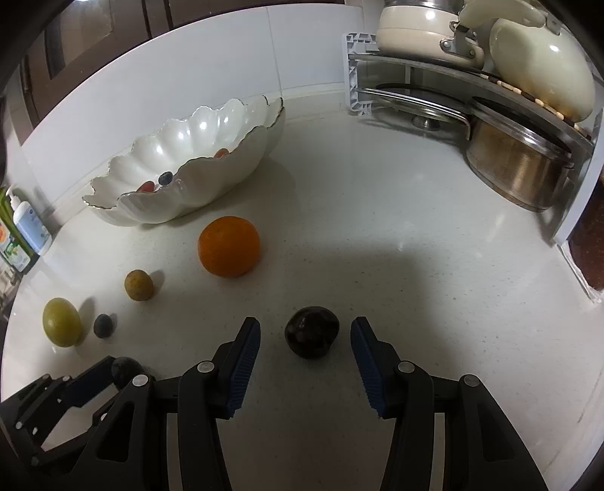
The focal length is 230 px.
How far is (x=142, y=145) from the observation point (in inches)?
11.20

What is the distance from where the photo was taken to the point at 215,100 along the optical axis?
325mm

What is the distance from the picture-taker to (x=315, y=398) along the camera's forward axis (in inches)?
4.26

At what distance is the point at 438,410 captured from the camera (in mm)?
60

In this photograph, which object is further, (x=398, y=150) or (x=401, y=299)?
(x=398, y=150)

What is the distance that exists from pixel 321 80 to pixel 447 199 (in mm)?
346

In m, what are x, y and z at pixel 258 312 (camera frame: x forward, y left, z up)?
(0.145, 0.030, -0.034)

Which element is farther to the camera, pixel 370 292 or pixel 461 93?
pixel 461 93

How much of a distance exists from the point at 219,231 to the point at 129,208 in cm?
9.7

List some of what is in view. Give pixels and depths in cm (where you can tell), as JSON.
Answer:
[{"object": "speckled yellow fruit", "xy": [139, 285], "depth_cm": 14.8}, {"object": "metal rack", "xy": [472, 76]}, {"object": "soap bottle", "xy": [32, 227]}, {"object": "blueberry", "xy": [103, 326]}, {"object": "white scalloped bowl", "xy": [211, 189], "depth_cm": 18.7}, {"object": "dark plum", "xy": [127, 370], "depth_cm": 10.2}]

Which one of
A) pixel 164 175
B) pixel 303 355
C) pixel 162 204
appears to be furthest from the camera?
pixel 164 175

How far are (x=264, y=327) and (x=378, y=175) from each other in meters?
0.193

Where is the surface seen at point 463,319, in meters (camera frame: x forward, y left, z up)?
(0.122, -0.103, -0.039)

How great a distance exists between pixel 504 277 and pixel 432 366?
0.334ft

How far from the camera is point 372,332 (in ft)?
0.318

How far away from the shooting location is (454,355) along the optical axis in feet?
0.358

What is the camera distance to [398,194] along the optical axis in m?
0.208

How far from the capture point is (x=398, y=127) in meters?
0.332
